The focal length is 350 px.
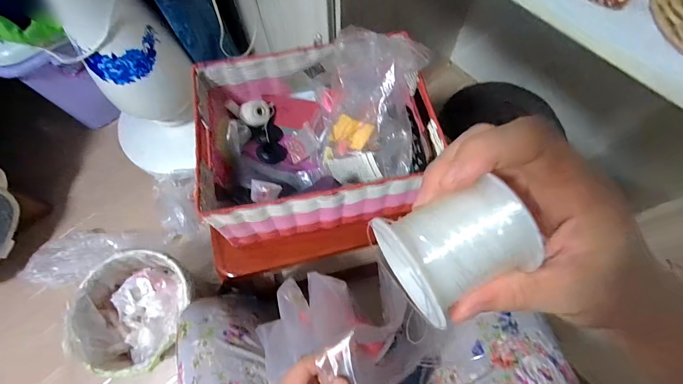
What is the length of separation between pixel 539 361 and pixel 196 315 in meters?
0.454

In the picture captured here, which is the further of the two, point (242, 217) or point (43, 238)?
point (43, 238)

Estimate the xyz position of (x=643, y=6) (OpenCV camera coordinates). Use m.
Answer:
(0.292, -0.180, 0.336)

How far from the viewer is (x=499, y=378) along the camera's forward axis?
16.59 inches

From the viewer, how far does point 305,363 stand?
24.9 cm

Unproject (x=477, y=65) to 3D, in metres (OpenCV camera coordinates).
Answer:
(0.503, -0.470, 1.286)

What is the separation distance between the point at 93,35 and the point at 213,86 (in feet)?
1.345

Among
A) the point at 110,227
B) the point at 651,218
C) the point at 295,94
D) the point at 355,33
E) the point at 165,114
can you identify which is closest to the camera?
the point at 651,218

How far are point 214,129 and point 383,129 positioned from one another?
27.3 cm

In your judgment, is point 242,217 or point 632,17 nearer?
point 632,17

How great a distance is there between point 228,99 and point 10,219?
84.9 cm

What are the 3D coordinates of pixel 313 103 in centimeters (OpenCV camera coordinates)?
(-5.0, -15.6, 61.5)

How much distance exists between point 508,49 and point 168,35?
1043 mm

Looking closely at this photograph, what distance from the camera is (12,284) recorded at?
1.055 m

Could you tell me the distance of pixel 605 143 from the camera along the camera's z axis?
41.80 inches

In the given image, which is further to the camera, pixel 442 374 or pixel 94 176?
pixel 94 176

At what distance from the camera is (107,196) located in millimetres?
1253

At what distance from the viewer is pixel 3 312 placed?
3.544ft

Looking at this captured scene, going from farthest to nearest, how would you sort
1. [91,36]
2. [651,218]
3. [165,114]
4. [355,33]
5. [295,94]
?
1. [165,114]
2. [91,36]
3. [295,94]
4. [355,33]
5. [651,218]

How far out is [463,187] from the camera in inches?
5.02

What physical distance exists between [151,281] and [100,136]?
0.744 m

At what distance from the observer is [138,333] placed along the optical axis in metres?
0.767

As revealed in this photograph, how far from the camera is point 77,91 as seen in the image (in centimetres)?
111.5
